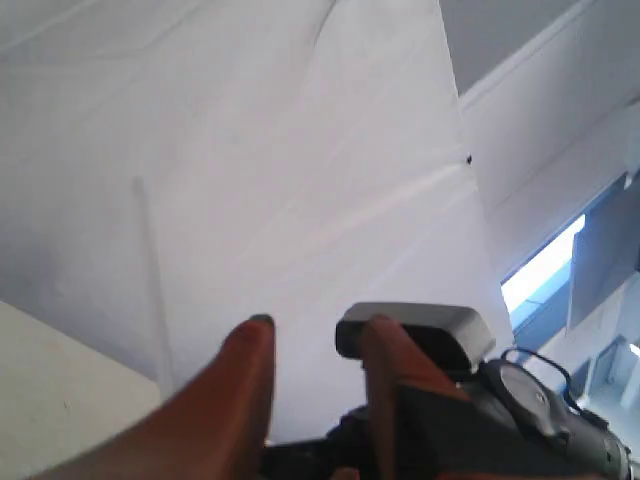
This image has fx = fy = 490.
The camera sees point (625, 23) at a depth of 172.7 centimetres.
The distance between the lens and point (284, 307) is 97.6 centimetres.
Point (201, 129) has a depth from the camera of 70.0 centimetres.
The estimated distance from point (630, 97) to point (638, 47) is 34.5 centimetres.
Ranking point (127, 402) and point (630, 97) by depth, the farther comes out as point (630, 97).
